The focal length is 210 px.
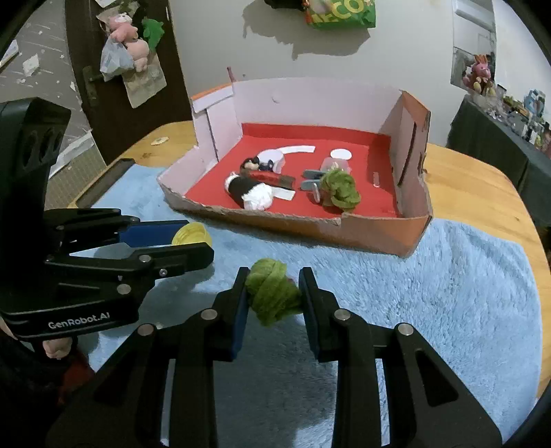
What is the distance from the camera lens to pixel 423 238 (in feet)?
0.588

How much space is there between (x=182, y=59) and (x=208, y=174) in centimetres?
148.3

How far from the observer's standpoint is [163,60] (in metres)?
1.000

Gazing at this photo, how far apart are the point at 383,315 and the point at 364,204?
0.120m

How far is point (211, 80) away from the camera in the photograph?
3.935 ft

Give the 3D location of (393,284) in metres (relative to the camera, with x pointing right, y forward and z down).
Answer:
(0.102, 0.154, 0.054)

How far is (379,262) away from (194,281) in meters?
0.167

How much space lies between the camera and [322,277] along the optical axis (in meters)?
0.169

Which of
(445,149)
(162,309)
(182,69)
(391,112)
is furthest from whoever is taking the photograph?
(182,69)

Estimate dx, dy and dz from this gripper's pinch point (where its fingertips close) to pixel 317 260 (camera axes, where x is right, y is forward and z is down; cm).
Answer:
(3.7, 5.1, -0.2)

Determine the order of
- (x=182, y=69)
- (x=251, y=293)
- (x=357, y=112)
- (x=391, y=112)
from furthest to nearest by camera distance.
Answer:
(x=182, y=69)
(x=357, y=112)
(x=391, y=112)
(x=251, y=293)

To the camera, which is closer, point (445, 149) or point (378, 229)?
point (378, 229)

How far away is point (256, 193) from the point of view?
21.2 centimetres

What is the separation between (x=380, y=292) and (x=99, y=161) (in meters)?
1.293

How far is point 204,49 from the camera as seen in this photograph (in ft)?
3.358

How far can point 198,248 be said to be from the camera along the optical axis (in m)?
0.127

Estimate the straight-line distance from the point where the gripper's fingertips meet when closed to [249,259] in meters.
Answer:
0.065

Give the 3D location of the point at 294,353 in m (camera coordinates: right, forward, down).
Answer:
(0.015, 0.129, 0.094)

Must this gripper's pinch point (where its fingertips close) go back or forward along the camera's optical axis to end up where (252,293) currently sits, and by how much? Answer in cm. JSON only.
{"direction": "back", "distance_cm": 2.7}

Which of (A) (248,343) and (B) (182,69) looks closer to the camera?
(A) (248,343)

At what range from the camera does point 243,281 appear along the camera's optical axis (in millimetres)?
102

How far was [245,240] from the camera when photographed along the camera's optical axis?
0.203m

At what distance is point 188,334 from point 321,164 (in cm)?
27.0

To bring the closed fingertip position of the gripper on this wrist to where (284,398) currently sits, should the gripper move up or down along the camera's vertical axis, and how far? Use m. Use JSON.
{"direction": "down", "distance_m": 0.083}

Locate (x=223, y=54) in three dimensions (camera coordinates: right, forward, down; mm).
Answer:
(-319, 1028, -1048)

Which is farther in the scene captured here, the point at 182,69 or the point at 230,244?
the point at 182,69

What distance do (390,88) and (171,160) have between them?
1.303 feet
